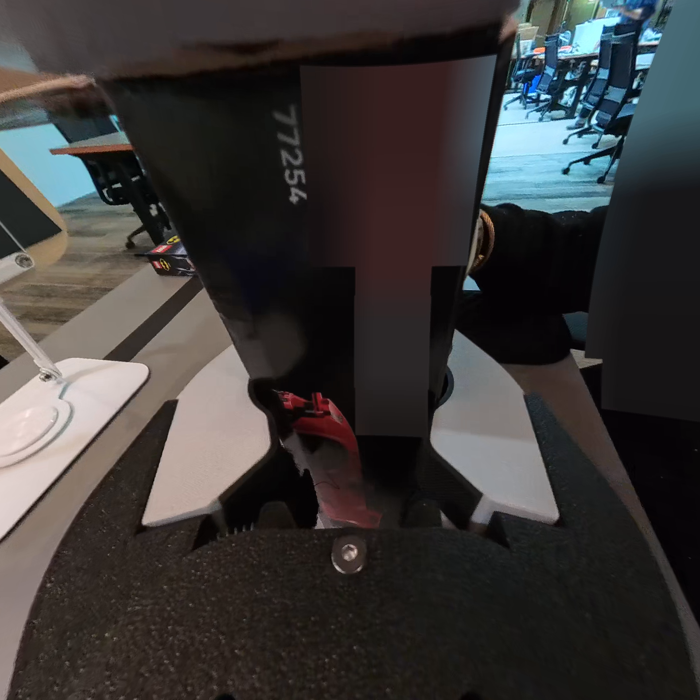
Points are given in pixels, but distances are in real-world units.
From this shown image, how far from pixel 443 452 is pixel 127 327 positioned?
1.815ft

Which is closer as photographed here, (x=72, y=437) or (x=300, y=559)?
(x=300, y=559)

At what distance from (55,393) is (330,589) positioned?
48.7cm

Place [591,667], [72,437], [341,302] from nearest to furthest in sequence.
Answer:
1. [591,667]
2. [341,302]
3. [72,437]

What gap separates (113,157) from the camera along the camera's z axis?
1918 millimetres

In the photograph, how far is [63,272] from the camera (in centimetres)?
237.0

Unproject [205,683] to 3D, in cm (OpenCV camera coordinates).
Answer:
(-1.9, 4.3, 3.8)

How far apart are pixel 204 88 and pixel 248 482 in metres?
0.073

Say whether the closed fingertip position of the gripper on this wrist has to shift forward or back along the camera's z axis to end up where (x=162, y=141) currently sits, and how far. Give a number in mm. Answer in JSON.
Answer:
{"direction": "back", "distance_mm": 95}

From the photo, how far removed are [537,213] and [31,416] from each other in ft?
1.997

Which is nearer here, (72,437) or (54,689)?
(54,689)

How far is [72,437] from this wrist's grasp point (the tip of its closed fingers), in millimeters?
363

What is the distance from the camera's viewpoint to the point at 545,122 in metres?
4.346

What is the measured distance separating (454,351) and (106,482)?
0.347 ft

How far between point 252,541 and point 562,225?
39.8 cm

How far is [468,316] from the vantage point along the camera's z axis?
14.82 inches

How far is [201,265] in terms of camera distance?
0.065 meters

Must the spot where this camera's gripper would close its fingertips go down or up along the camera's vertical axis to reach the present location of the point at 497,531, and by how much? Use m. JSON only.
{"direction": "down", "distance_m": 0.045}

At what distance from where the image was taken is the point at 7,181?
0.287 m

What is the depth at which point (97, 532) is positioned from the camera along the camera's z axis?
57 mm

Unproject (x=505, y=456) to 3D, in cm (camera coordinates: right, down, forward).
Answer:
(3.7, 2.5, 7.0)

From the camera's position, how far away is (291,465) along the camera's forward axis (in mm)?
104

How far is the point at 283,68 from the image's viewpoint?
42 mm

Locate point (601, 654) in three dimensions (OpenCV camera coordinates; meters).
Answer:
(0.034, 0.041, 0.039)

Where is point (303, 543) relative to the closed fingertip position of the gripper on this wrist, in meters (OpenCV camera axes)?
(-0.008, 0.042, -0.093)

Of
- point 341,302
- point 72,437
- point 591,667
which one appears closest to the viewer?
point 591,667
